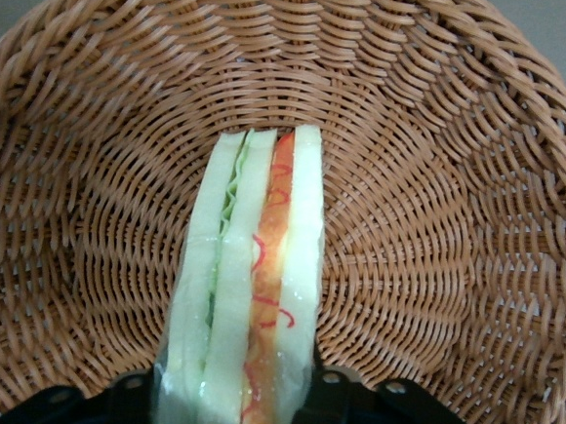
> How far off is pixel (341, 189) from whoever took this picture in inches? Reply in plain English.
Close to 7.7 inches.
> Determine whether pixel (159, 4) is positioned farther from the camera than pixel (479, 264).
No.
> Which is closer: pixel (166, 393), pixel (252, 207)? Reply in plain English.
Pixel (166, 393) is closer.
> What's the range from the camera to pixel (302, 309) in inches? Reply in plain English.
It's 5.0 inches away.
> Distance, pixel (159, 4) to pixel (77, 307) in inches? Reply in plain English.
Just about 6.2 inches.
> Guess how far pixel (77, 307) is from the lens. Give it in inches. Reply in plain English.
8.1 inches from the camera.
